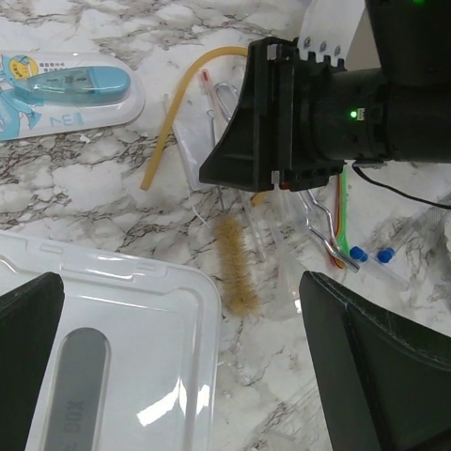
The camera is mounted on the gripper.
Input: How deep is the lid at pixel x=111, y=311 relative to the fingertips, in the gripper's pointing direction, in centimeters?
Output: 6.9 centimeters
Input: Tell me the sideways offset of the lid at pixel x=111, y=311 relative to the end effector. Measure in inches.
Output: Left by 2.4 inches
